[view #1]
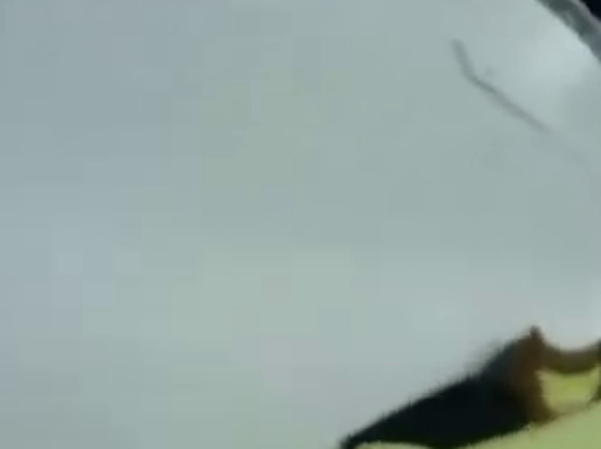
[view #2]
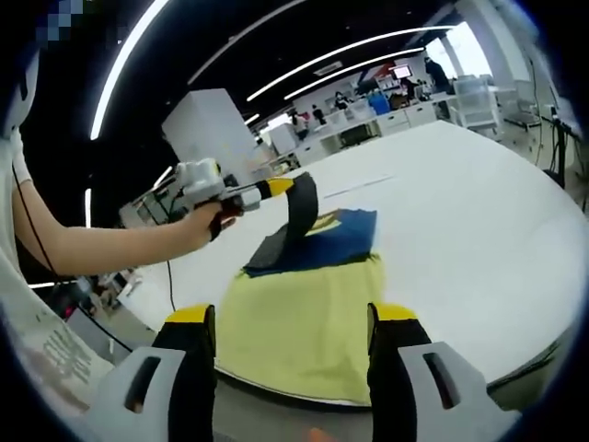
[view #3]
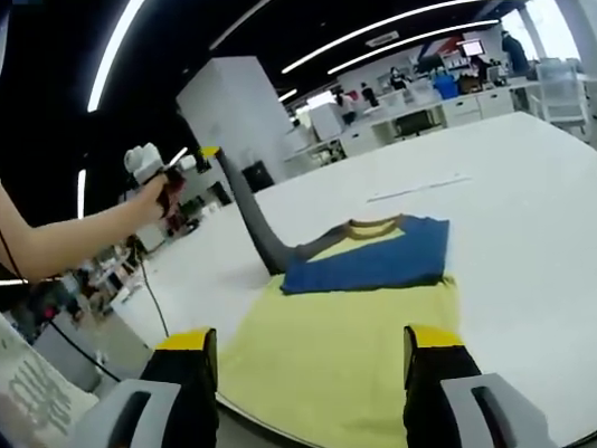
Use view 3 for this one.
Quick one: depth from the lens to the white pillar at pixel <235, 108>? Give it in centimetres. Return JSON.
{"estimate_cm": 282.7}

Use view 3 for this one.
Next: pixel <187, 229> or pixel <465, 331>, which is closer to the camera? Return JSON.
{"estimate": "pixel <465, 331>"}

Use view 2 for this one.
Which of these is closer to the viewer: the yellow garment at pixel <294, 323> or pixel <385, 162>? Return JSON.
{"estimate": "yellow garment at pixel <294, 323>"}

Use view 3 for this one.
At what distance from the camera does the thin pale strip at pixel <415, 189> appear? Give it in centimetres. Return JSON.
{"estimate_cm": 55.7}

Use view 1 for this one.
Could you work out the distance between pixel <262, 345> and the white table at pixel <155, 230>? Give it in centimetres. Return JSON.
{"estimate_cm": 5.8}

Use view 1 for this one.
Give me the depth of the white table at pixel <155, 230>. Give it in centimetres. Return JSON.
{"estimate_cm": 14.2}

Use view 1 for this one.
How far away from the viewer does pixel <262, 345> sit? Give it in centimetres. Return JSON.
{"estimate_cm": 13.9}

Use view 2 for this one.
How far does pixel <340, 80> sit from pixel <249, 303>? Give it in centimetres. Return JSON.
{"estimate_cm": 716.9}

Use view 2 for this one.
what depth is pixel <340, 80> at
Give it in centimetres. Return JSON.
{"estimate_cm": 521.4}

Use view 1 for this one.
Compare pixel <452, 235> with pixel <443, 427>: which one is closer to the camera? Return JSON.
{"estimate": "pixel <443, 427>"}

